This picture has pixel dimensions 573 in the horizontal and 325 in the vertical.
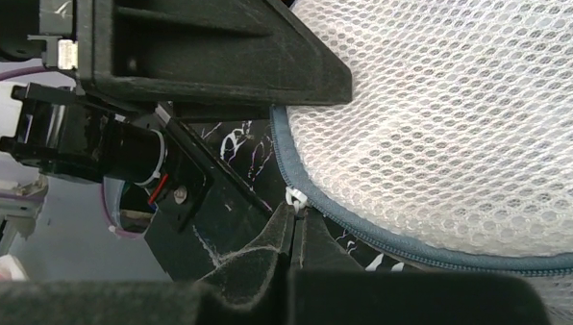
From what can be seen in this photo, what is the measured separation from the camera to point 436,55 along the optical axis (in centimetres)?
13.1

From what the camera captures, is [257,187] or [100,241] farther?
[100,241]

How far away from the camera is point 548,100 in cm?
10.4

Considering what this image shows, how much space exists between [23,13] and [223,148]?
27.6 centimetres

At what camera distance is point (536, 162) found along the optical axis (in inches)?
3.92

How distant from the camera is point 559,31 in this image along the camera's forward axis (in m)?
0.107

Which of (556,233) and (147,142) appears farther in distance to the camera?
(147,142)

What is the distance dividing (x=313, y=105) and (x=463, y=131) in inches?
2.11

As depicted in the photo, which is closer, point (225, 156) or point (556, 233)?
point (556, 233)

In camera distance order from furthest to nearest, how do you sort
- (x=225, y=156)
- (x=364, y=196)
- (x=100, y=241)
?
(x=100, y=241), (x=225, y=156), (x=364, y=196)

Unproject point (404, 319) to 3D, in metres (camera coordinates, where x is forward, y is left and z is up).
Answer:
(0.031, -0.009, -0.012)

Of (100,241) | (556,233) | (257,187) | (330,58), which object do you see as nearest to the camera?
(556,233)

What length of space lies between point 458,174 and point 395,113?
1.17 inches

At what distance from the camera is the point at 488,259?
0.323 ft

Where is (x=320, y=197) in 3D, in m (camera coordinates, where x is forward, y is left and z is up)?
(0.131, -0.011, -0.011)

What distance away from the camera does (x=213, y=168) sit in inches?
16.88

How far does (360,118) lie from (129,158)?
0.353m

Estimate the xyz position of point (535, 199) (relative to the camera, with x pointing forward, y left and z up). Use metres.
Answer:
(0.096, -0.060, -0.009)

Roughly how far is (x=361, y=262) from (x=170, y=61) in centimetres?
20.5

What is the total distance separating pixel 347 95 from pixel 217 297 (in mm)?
112

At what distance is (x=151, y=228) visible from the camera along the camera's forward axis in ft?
1.567

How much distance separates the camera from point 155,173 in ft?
1.520

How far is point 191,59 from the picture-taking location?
0.464 feet
